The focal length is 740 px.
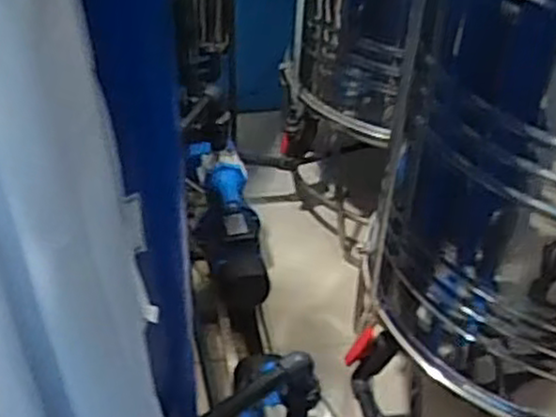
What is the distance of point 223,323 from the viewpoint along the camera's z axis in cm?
179.8

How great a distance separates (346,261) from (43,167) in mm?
1632

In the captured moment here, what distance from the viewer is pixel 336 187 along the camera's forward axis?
2.250m

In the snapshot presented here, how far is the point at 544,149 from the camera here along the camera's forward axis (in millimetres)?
1021

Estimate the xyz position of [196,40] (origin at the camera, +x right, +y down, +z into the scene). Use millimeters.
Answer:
(-222, -456, 2012)

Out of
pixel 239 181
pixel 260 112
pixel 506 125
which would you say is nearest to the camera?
pixel 506 125

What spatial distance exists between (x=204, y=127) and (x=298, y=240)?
0.519 meters

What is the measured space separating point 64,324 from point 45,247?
101 mm

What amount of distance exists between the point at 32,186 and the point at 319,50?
138.1 centimetres

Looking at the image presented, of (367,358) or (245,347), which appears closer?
(367,358)

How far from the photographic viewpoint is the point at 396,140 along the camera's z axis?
1336 millimetres

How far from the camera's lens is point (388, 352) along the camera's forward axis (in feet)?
4.989

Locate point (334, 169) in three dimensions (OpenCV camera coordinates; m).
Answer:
(0.167, -0.115, 2.213)

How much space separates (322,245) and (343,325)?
0.285m

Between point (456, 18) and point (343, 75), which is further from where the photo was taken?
point (343, 75)

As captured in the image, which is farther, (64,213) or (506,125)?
(506,125)

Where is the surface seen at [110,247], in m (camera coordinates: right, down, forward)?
(-0.148, 0.034, 0.644)

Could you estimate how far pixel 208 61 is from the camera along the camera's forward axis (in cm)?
199.8

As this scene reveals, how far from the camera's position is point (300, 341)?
1934mm

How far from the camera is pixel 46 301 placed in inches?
24.52

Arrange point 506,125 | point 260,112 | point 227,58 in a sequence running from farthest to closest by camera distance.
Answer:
point 260,112 > point 227,58 > point 506,125

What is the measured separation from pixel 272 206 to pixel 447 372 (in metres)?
0.964

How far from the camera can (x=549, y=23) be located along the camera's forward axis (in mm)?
953
